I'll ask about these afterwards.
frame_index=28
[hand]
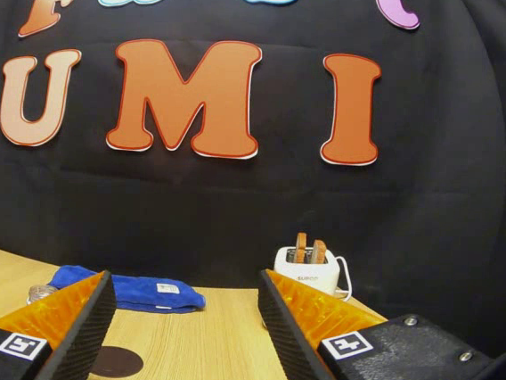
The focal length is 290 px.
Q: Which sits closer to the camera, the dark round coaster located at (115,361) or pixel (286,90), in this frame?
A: the dark round coaster located at (115,361)
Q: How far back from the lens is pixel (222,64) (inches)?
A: approx. 23.3 inches
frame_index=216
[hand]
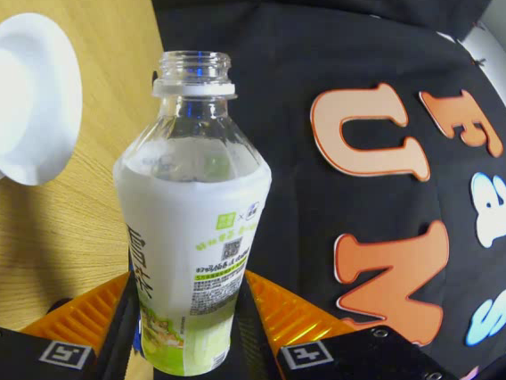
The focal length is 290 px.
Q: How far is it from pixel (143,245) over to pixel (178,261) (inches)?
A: approx. 0.5 inches
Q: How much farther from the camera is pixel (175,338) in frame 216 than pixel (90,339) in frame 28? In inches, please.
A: 1.1 inches
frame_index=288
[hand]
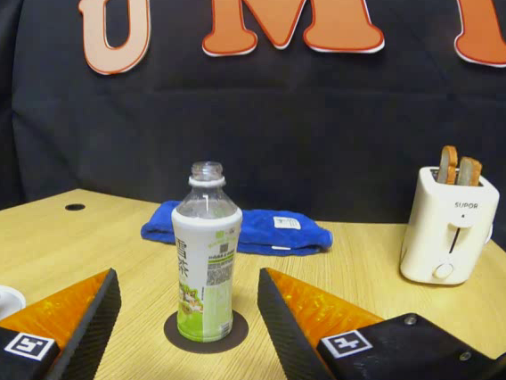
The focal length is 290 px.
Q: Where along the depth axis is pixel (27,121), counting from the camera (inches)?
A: approx. 29.6 inches
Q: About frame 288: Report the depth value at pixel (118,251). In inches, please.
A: approx. 18.5 inches
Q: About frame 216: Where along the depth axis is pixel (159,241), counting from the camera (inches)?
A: approx. 3.5 inches
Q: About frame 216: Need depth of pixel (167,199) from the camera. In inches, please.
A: approx. 3.2 inches
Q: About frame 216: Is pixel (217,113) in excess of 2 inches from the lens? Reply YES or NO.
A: YES
